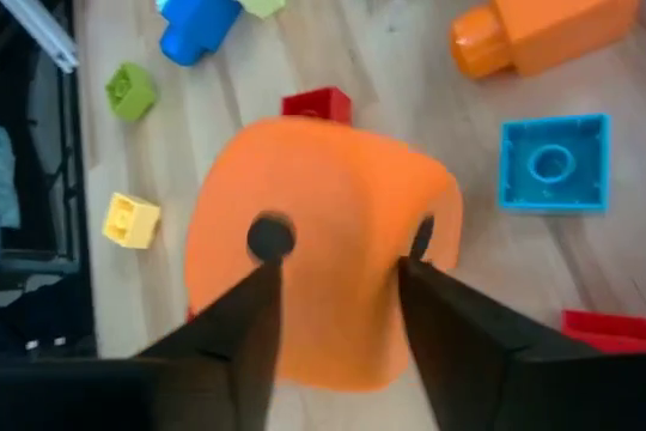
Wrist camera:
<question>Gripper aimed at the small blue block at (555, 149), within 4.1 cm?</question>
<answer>no</answer>
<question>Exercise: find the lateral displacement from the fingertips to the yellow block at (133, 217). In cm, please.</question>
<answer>13.2 cm to the left</answer>
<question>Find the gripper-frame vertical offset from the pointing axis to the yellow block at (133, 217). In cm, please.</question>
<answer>4.0 cm down</answer>
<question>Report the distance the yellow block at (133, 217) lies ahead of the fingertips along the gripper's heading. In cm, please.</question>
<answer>15.2 cm</answer>
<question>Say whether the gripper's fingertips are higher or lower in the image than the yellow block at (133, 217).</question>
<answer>lower</answer>
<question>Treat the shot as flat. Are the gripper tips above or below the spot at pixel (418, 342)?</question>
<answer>above</answer>
